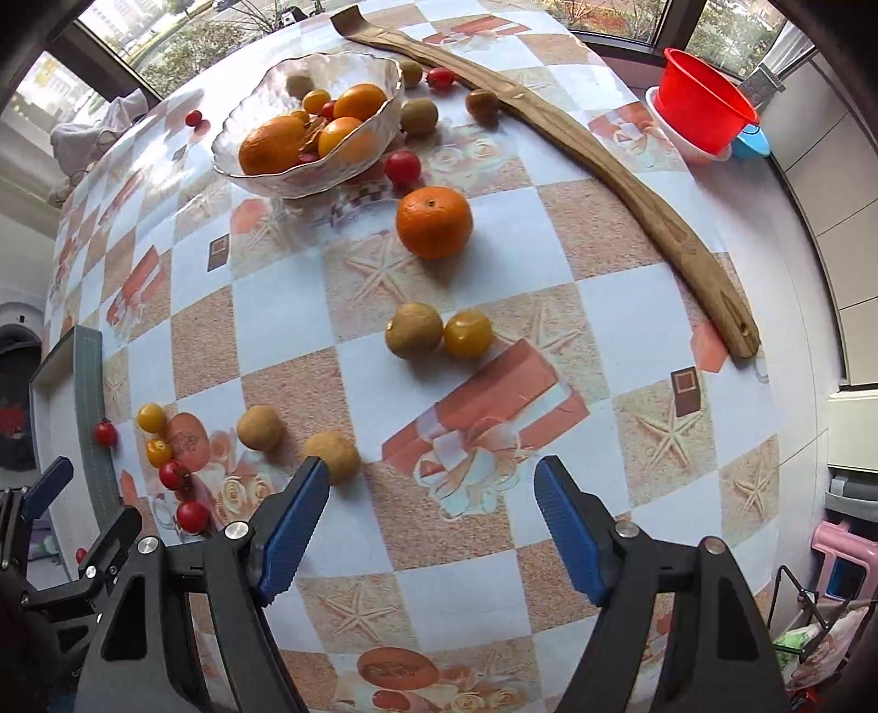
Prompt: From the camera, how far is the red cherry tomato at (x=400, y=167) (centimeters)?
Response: Close to 16.4 centimeters.

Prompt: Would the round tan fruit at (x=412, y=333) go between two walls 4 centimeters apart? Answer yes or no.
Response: yes

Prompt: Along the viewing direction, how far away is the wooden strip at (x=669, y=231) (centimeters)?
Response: 14.6 centimeters from the camera.

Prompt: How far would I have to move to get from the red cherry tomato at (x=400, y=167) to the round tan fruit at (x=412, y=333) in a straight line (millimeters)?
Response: About 100 millimeters, straight-line.

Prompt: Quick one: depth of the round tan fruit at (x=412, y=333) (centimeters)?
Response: It's roughly 14.9 centimeters from the lens.

